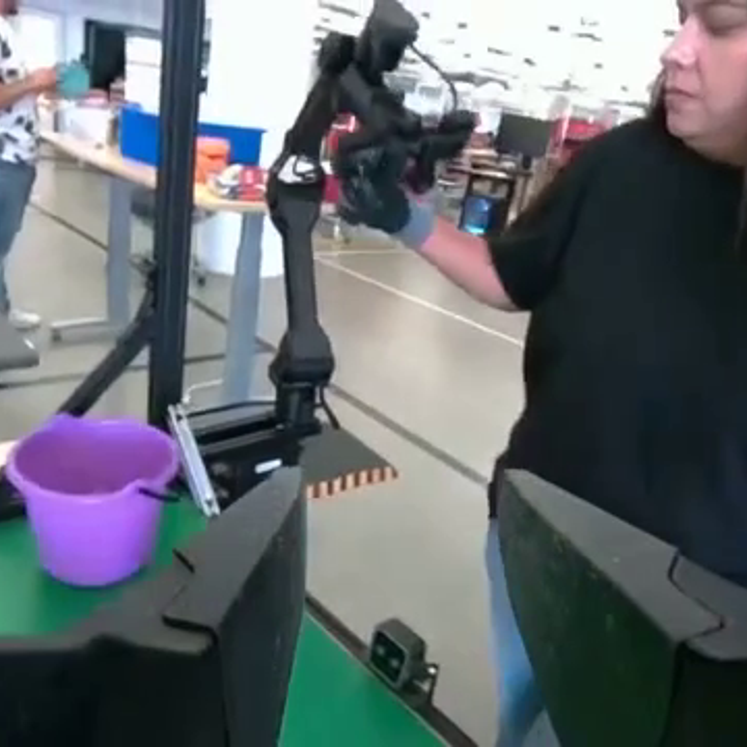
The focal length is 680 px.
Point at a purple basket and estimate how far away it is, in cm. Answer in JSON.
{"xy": [86, 465], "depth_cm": 72.1}
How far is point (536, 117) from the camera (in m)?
4.950
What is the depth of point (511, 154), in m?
5.103
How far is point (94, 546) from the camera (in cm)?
65.2
